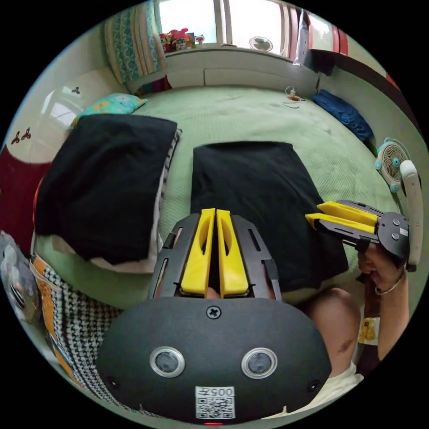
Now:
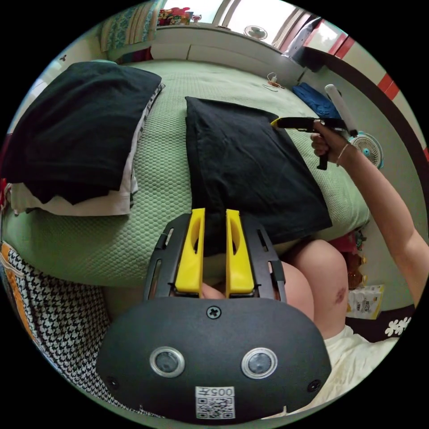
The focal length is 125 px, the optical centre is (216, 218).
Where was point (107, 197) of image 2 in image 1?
[138, 262]
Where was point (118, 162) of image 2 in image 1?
[144, 238]
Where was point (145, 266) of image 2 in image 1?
hidden
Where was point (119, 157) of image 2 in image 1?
[144, 233]
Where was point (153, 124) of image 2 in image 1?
[173, 182]
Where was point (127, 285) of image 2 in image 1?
hidden
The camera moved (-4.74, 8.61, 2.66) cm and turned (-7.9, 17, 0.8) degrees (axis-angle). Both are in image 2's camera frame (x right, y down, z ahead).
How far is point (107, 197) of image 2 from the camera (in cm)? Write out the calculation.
Same point in image 1: (138, 262)
Lens distortion: too large to triangulate
Depth by eye ~ 13.1 cm
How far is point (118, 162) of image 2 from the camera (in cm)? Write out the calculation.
Same point in image 1: (144, 238)
Lens distortion: too large to triangulate
Depth by eye ~ 12.5 cm
